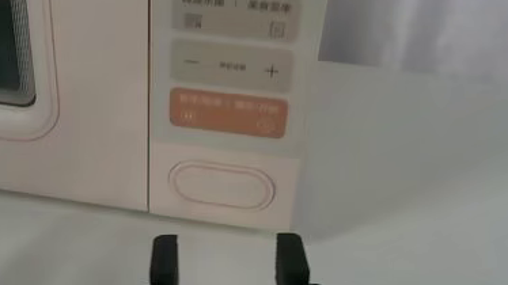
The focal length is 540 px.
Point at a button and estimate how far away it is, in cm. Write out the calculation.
Pixel: (212, 183)
Opposite edges: (168, 177), (275, 192)
Size in the image = sqrt((275 - 168)^2 + (192 - 177)^2) = 108 px
True size ≈ 5.8 cm
Distance = focal length * true size / size in the image = 540 * 5.8 / 108 = 29.0 cm
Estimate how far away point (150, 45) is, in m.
0.258
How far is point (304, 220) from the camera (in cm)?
32.9
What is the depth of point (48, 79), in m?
0.278
